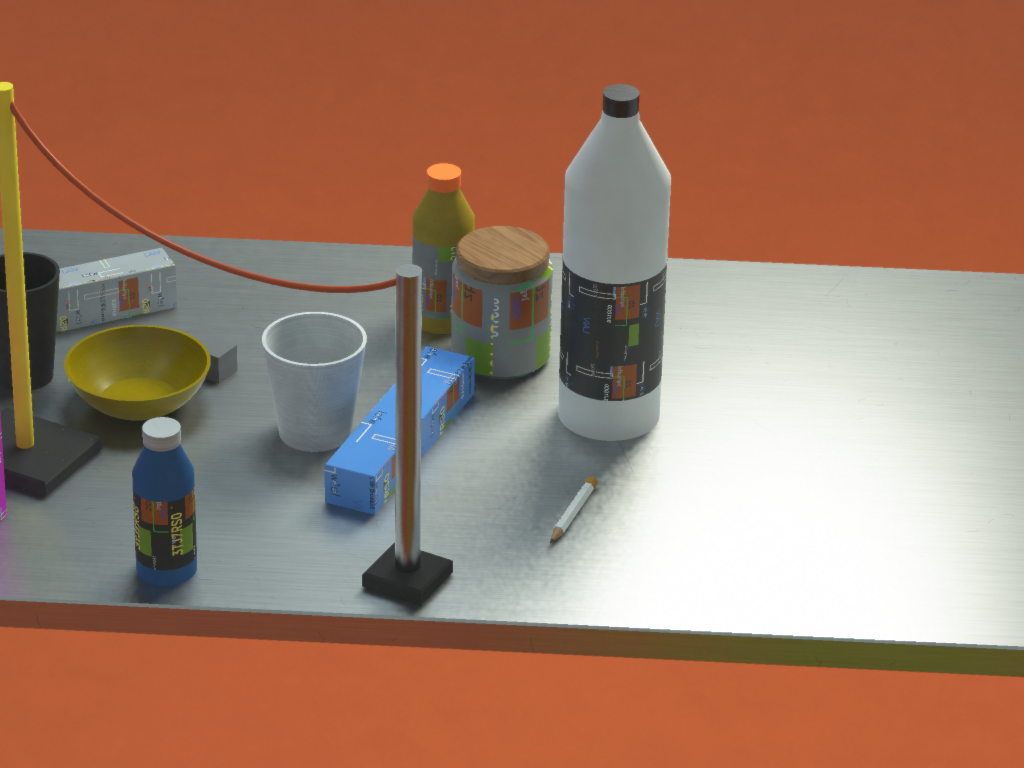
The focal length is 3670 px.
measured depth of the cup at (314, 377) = 3.1 m.
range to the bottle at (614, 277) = 3.1 m.
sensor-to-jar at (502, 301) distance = 3.2 m.
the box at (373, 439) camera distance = 3.1 m.
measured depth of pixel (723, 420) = 3.2 m.
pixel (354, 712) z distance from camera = 4.2 m.
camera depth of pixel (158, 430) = 2.9 m.
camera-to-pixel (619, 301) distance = 3.1 m.
